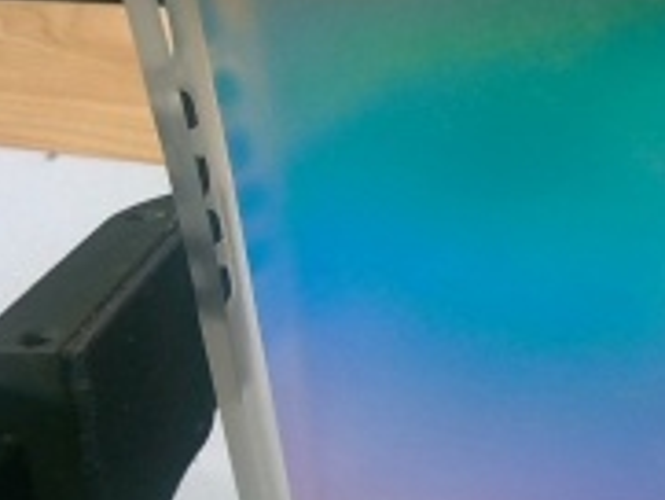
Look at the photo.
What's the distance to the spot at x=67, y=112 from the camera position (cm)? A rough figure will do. 35 cm
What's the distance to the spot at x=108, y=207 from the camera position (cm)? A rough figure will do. 28 cm
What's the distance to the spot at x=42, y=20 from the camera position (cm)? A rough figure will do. 40 cm
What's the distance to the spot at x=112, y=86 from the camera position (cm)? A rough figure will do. 35 cm
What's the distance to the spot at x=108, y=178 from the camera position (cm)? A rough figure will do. 29 cm
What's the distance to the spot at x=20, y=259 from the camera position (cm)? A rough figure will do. 28 cm
